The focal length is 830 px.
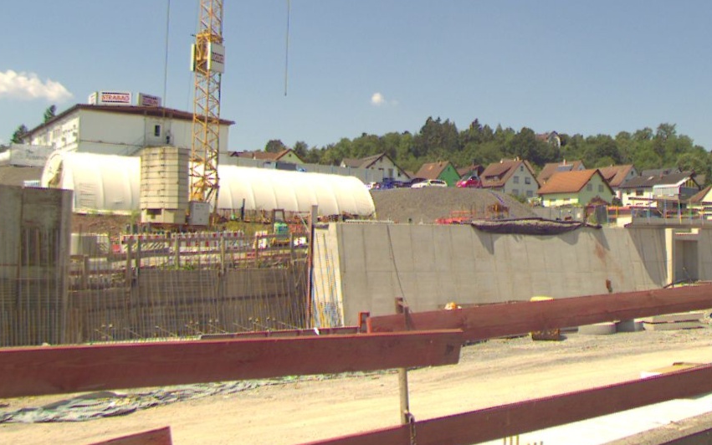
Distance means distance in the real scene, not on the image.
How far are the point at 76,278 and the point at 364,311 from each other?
1043 centimetres

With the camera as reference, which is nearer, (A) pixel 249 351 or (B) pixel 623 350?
(B) pixel 623 350

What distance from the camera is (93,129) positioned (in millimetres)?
78621

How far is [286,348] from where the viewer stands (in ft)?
78.0

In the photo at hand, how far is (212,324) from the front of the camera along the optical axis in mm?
33605

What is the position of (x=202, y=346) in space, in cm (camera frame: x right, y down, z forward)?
(-494, 388, 2751)

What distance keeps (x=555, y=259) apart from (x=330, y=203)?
105ft

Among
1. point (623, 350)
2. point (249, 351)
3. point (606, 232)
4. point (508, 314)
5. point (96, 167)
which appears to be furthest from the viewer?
point (96, 167)

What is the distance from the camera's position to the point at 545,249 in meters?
40.8

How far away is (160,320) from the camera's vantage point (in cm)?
3230

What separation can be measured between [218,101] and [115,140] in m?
35.0

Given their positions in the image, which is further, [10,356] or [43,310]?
[43,310]

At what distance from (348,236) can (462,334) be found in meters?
8.62

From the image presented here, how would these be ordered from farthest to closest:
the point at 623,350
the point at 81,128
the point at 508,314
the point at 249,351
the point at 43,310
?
the point at 81,128 > the point at 508,314 > the point at 43,310 > the point at 249,351 > the point at 623,350

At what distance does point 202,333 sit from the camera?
109ft

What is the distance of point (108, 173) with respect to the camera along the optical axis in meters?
60.6

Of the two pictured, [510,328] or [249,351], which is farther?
[510,328]

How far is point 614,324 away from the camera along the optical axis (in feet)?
88.4

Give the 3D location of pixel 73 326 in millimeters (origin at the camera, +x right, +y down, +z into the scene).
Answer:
(-9089, 3217, 27673)

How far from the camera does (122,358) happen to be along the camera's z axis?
25981mm

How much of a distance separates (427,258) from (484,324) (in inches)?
216

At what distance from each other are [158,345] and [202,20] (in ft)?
80.6

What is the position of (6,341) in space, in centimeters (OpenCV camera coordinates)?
(-1114, 366, 2751)
